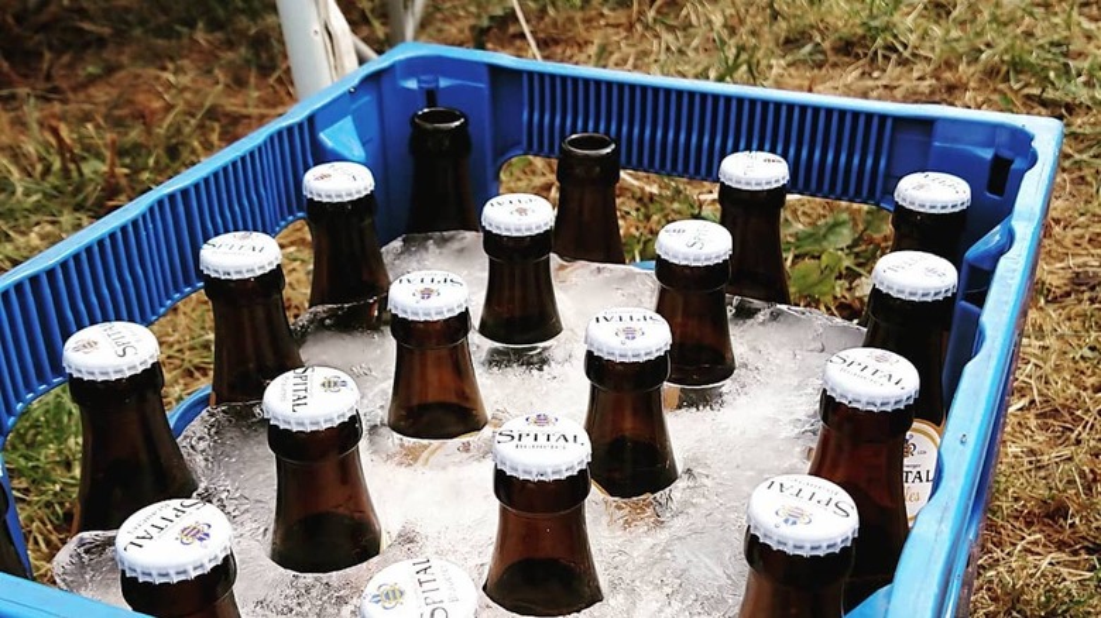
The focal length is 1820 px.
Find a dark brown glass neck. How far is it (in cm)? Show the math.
Location: (868, 486)
Edge pixels: (857, 409), (880, 587)
Apparent span = √((880 - 857)² + (587 - 409)²) = 179 px
Real span ≈ 5.5 cm
Depth = focal length × real span / apparent span = 1820 × 5.5 / 179 = 55.9 cm
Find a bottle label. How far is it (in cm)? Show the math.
Location: (919, 466)
Edge pixels: (912, 525), (925, 421)
Apparent span = √((925 - 912)² + (525 - 421)²) = 105 px
Real span ≈ 3.5 cm
Depth = focal length × real span / apparent span = 1820 × 3.5 / 105 = 60.7 cm
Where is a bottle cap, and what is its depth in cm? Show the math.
Location: (172, 541)
Edge pixels: (115, 553), (232, 528)
Apparent span = √((232 - 115)² + (553 - 528)²) = 120 px
Real span ≈ 3.3 cm
Depth = focal length × real span / apparent span = 1820 × 3.3 / 120 = 50.0 cm
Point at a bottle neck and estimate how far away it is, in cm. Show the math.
Location: (249, 336)
Edge pixels: (246, 401), (253, 278)
Apparent span = √((253 - 246)² + (401 - 278)²) = 123 px
Real span ≈ 4.3 cm
Depth = focal length × real span / apparent span = 1820 × 4.3 / 123 = 63.6 cm
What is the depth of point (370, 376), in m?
0.66
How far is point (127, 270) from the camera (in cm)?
64.5
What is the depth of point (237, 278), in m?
0.61
